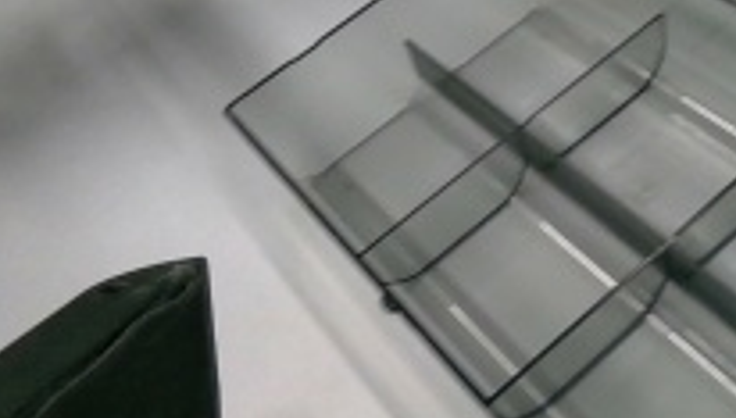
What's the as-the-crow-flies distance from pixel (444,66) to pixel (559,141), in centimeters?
Roughly 4.7 centimeters in a straight line.
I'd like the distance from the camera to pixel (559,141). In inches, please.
Depth: 9.2 inches.
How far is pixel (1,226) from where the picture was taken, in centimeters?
Approximately 32.4 centimeters.
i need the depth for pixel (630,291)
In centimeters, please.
Roughly 19.0 centimeters.
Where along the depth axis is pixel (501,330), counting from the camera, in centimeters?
Looks like 21.5 centimeters.
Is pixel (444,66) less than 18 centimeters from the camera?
nope
